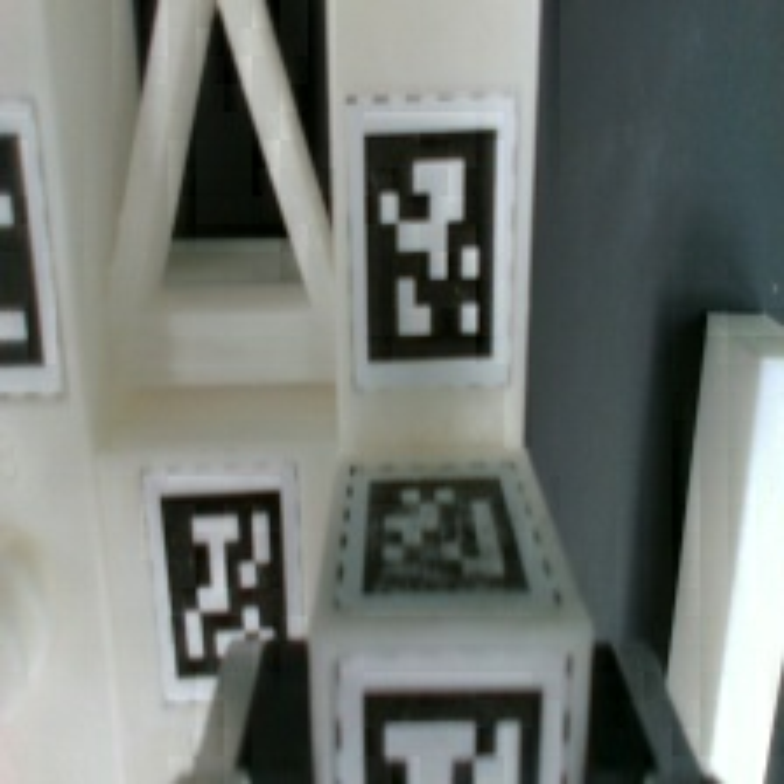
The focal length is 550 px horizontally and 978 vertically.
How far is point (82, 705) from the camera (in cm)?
10.6
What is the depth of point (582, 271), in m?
0.186
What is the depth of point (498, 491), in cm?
7.9
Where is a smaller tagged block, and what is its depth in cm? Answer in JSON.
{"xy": [225, 565], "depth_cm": 10.1}
